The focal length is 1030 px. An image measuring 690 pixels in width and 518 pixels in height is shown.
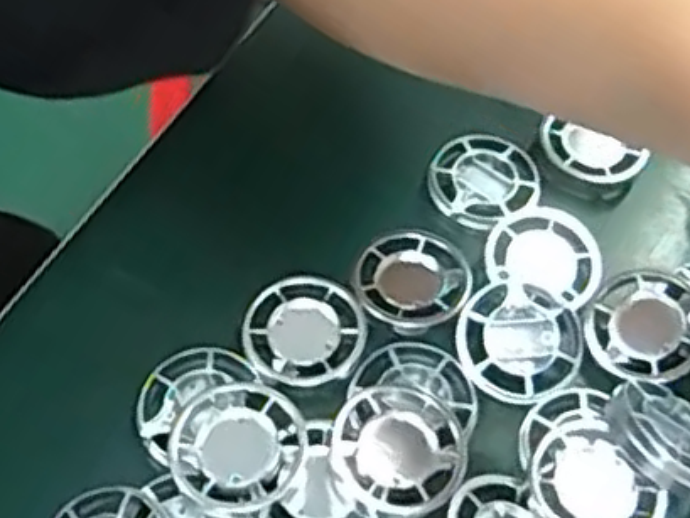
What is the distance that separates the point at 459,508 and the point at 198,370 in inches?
3.51

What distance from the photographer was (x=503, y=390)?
1.053 feet

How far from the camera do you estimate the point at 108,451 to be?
0.319m

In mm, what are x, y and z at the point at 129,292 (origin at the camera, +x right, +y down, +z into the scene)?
(-71, 11, 344)

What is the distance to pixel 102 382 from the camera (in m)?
0.329

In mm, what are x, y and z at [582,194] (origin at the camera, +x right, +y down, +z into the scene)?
(88, -24, 377)

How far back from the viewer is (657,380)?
12.74 inches

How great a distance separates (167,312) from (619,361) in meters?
0.148

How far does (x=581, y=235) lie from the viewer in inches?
13.88

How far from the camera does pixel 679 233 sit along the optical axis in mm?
371

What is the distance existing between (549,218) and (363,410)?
0.323ft

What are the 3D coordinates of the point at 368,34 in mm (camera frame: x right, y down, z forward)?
(7, -66, 301)

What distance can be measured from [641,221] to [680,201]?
0.058 feet

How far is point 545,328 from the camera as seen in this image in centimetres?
32.8

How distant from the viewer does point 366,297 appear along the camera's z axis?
33.4 centimetres

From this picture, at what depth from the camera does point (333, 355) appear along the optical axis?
0.327 metres
